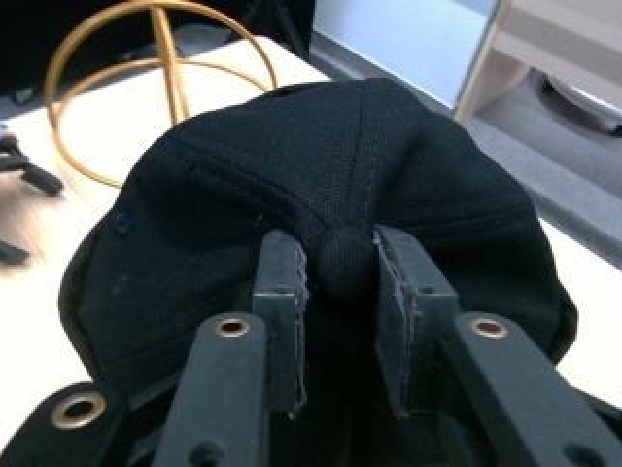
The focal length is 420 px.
Query: In this picture, how far from the camera is the point at (195, 314) in m?
Result: 0.116 metres.
Query: Give the depth of the point at (504, 224) relative to the camera. (Unit: m)
Result: 0.120 metres.
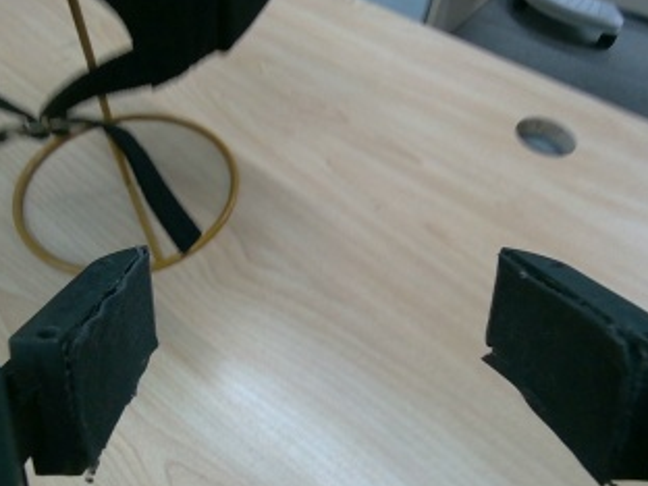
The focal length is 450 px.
Query: In this picture, how far from the camera is the point at (352, 248) in m?
Result: 0.310 metres.
Query: Give the depth of the point at (248, 94) relative to the camera. (Unit: m)
Result: 0.394 metres.
